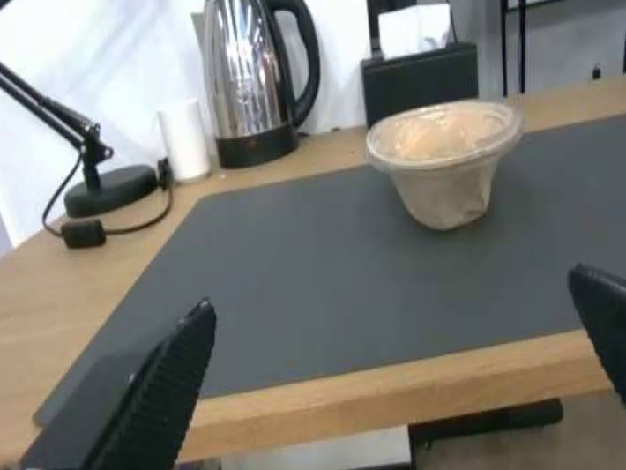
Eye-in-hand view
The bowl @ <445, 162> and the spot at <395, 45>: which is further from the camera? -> the spot at <395, 45>
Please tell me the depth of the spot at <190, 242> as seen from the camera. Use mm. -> 516 millimetres
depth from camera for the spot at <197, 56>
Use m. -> 0.880 metres
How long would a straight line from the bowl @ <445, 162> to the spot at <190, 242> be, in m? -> 0.310 metres
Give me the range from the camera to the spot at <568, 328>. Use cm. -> 25.1 centimetres
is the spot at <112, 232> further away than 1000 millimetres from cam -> no
